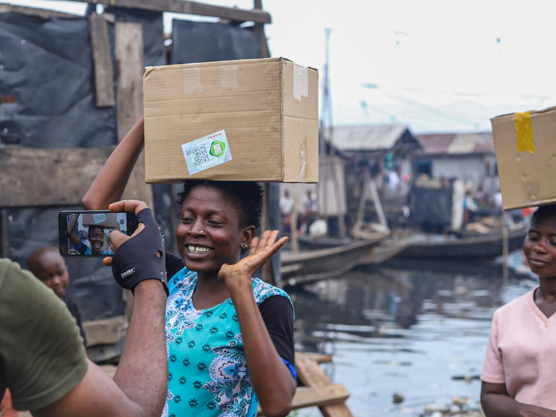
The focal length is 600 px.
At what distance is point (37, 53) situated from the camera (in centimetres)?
436

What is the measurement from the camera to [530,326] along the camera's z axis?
2554mm

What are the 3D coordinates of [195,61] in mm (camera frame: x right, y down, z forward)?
(-664, -1182, 4801)

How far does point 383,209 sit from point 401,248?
6778 mm

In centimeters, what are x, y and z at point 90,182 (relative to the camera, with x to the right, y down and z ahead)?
(-140, -19, 447)

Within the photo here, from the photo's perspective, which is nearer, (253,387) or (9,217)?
(253,387)

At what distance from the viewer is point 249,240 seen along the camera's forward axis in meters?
2.13

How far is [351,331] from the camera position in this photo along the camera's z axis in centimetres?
1062

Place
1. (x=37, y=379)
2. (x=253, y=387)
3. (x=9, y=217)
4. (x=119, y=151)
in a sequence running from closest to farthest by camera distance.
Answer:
1. (x=37, y=379)
2. (x=253, y=387)
3. (x=119, y=151)
4. (x=9, y=217)

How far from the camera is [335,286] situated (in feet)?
52.4

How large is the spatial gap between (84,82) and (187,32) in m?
0.96

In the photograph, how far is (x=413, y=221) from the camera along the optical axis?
26.6m

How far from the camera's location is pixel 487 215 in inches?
1045

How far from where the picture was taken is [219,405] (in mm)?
1878

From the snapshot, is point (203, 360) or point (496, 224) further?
point (496, 224)

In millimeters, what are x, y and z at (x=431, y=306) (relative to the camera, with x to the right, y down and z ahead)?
(3238, 2067, 12725)

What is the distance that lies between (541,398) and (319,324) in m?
8.97

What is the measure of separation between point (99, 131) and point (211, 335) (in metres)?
3.11

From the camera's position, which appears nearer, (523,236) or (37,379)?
(37,379)

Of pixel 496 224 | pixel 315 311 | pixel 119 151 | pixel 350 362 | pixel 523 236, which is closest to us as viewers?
pixel 119 151

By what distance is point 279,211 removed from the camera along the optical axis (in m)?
5.46

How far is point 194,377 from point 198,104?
33.9 inches

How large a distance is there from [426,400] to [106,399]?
6172mm
